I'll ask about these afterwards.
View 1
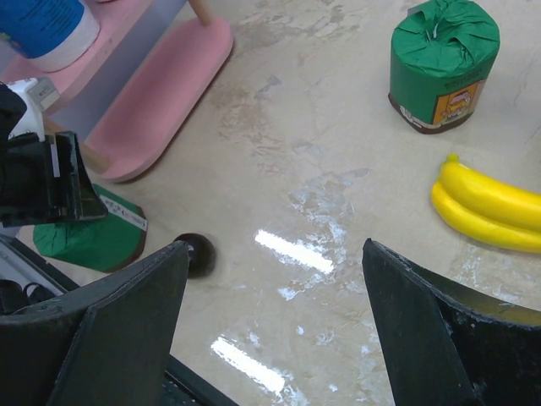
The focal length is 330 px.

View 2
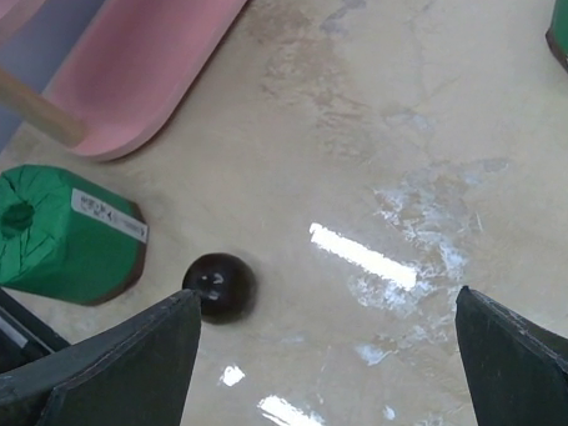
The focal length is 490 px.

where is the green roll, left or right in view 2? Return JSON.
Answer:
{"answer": "left"}
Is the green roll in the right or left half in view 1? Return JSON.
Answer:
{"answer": "right"}
